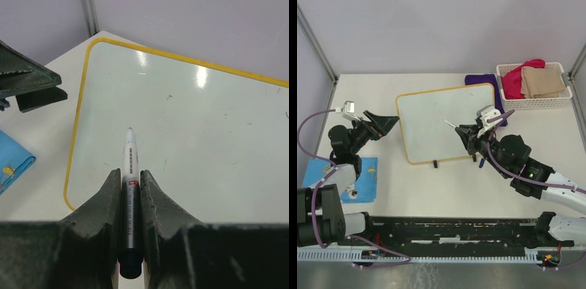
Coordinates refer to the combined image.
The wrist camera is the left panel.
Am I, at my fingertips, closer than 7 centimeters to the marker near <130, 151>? yes
